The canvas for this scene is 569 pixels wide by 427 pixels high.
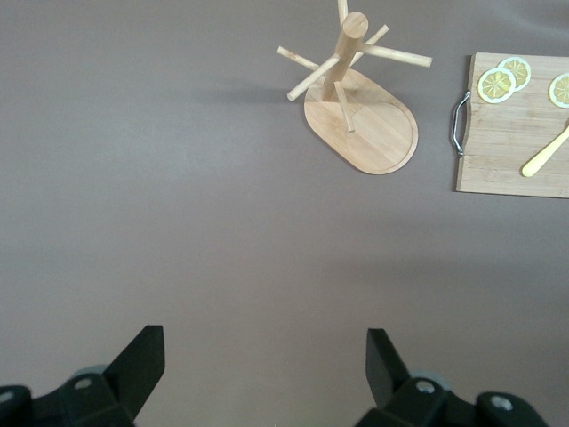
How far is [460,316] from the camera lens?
0.656m

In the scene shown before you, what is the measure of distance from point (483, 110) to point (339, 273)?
1.260 ft

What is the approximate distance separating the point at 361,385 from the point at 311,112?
1.747 ft

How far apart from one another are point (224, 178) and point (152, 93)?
0.199 meters

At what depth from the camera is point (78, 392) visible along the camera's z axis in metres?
0.100

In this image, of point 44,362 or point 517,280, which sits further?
point 44,362

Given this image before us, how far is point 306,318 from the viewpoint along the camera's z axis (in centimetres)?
66.4

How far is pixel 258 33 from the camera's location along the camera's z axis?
603 mm

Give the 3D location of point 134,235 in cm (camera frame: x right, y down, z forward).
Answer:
(-29.0, 3.4, 65.2)

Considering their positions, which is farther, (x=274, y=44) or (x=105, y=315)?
(x=105, y=315)

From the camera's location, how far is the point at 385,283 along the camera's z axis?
65.2 cm

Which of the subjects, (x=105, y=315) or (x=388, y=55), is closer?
(x=388, y=55)

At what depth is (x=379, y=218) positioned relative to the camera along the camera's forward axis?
2.091 feet

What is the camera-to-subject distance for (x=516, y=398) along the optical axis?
0.319ft

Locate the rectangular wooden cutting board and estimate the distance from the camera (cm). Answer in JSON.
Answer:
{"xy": [519, 133], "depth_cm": 59.9}

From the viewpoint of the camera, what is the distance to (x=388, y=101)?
0.604 metres

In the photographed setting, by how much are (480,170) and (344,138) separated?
249mm

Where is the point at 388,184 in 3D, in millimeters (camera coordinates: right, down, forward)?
(186, -60, 629)
